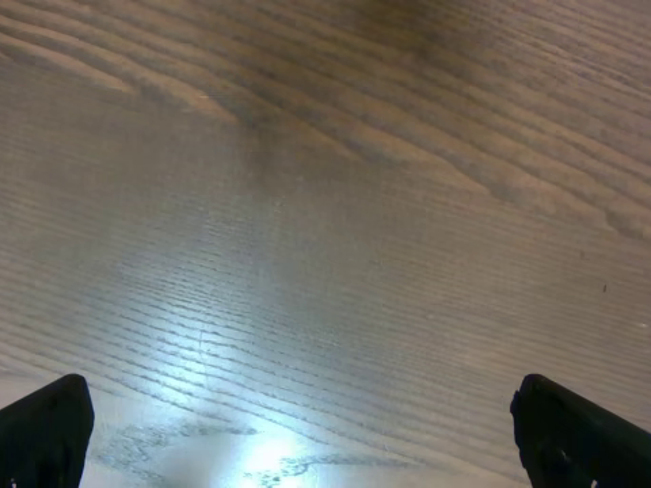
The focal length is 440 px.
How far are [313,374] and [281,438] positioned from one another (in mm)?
47

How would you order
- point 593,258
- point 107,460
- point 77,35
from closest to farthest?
1. point 77,35
2. point 107,460
3. point 593,258

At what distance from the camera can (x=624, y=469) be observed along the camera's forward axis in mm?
64

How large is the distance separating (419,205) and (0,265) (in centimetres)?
25.3

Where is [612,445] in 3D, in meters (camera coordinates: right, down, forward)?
(0.043, 0.030, 0.068)

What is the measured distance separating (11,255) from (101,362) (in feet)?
0.269

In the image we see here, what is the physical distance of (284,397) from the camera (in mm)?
276

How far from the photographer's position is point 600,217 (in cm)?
29.3

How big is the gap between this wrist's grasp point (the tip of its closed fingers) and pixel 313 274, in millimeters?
177

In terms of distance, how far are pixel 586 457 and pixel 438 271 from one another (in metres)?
0.214

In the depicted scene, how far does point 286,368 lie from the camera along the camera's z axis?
0.902 ft

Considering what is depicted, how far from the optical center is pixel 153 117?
249mm

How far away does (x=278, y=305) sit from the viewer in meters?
0.270

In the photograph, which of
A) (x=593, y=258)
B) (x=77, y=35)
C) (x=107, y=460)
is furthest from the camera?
(x=593, y=258)

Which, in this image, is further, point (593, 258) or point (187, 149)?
point (593, 258)

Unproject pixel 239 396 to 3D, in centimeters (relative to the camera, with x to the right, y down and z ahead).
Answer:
(-5.4, 9.6, 27.2)

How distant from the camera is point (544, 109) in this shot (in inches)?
11.04

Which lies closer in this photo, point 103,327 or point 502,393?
point 103,327

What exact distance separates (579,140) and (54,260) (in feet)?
1.083

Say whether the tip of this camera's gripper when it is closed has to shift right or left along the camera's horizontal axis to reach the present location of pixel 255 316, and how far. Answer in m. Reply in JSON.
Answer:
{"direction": "left", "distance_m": 0.036}

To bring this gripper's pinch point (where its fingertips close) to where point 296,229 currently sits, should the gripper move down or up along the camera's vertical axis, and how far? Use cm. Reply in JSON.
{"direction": "up", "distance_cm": 4.3}

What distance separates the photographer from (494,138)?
27.8cm

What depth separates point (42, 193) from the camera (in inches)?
9.64

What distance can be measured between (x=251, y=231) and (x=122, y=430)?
0.486ft

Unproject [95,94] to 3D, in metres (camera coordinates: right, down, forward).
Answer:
(-0.132, -0.086, 0.244)

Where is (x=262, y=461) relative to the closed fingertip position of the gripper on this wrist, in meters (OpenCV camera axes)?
(-0.034, 0.106, 0.184)
